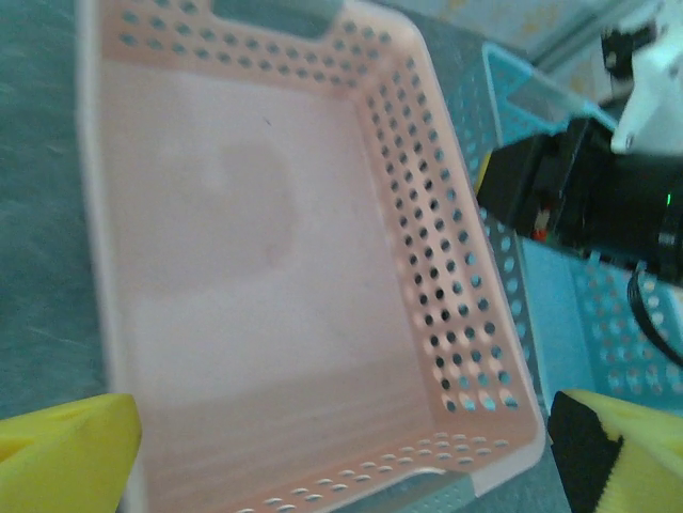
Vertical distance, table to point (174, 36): 1.3 in
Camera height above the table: 9.6 in
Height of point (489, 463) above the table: 3.2 in
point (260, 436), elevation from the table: 0.0 in
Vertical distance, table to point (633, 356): 1.7 in
